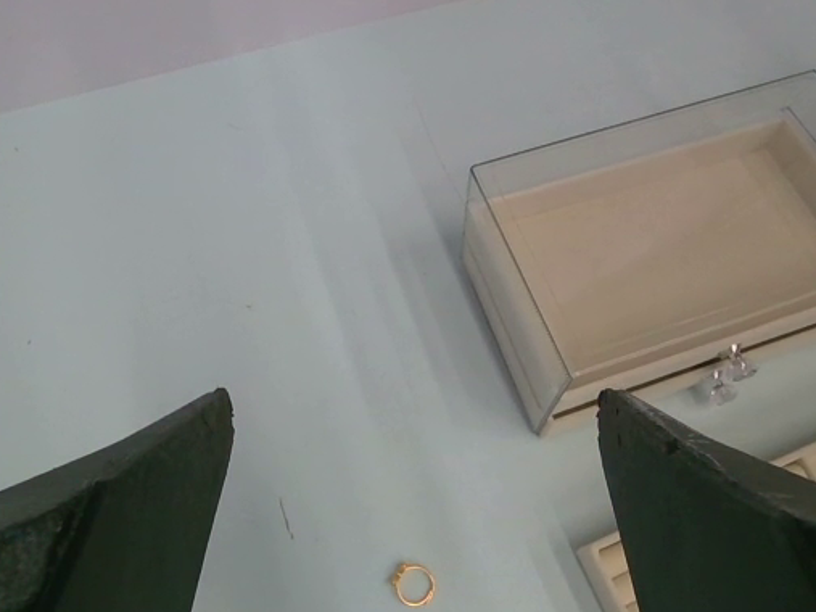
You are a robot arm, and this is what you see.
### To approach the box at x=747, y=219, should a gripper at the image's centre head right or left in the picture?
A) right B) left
A)

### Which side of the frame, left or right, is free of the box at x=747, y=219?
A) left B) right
A)

